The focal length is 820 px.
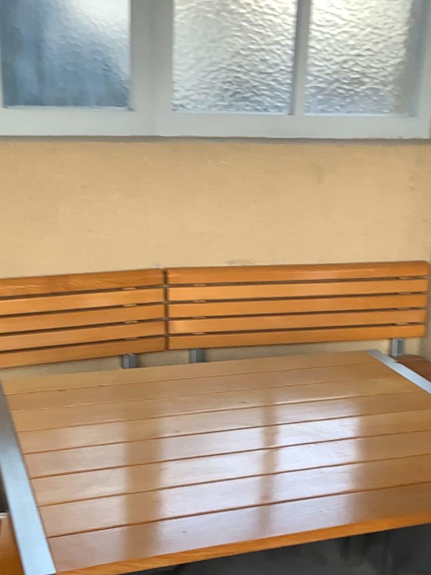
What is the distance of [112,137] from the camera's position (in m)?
2.89

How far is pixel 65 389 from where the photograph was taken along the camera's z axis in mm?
2116

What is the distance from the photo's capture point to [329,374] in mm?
2282

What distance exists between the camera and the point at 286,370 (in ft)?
7.55

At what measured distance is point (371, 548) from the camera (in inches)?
105

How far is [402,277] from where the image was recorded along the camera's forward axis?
3.29 meters

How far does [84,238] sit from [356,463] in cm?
151

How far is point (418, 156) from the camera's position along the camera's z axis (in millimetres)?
3249

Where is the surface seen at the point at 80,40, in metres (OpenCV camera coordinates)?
(-0.47, -0.86, 2.94)

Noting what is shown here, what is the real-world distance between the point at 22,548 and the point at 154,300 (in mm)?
1635

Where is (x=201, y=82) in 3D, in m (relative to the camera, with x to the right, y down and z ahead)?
(-0.05, -0.76, 3.12)

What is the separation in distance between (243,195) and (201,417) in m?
1.29

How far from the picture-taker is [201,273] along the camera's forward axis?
10.1 feet

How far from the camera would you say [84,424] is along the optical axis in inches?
75.2

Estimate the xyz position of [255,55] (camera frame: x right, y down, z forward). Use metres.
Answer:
(0.15, -0.87, 3.16)
